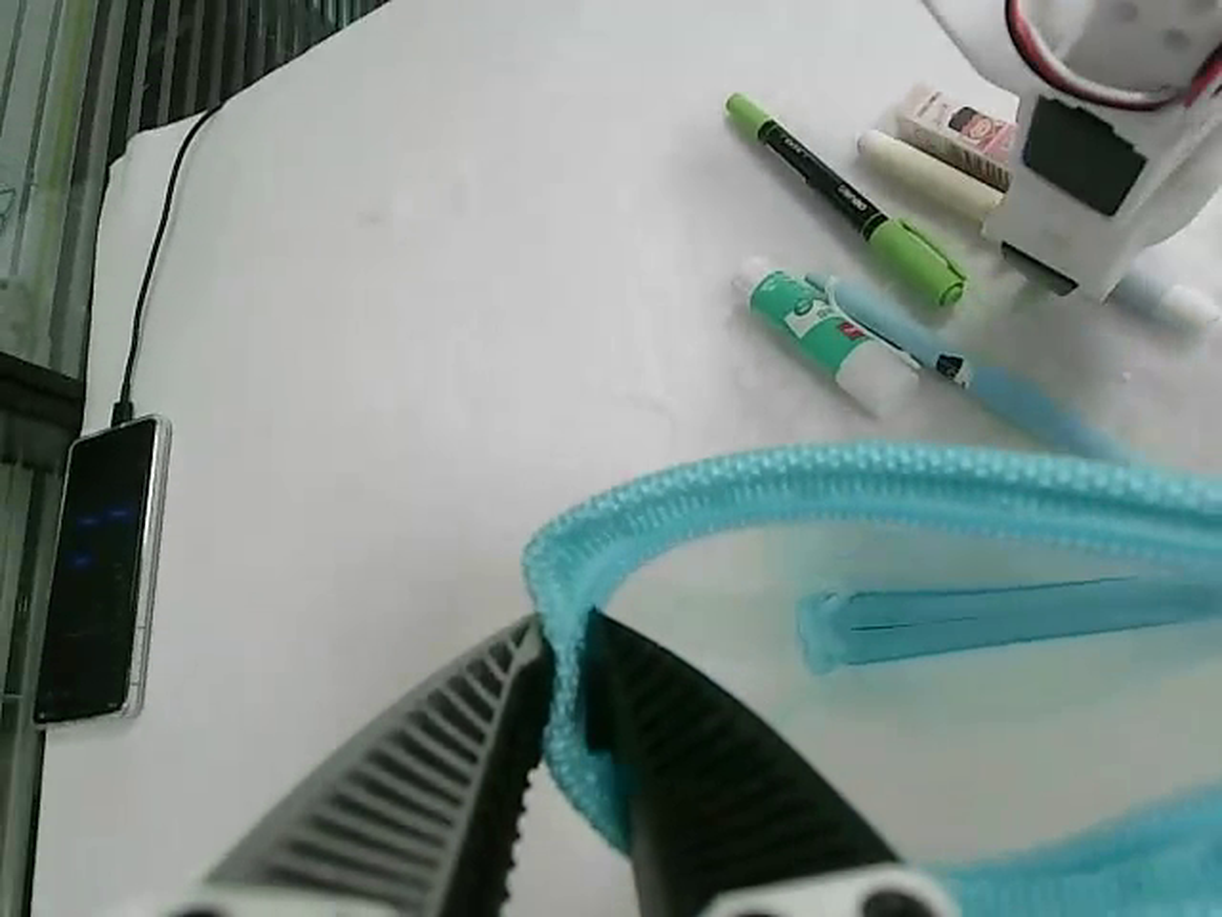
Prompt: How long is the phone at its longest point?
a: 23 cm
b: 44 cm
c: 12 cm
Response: c

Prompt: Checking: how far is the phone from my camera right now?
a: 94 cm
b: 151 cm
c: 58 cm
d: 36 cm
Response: d

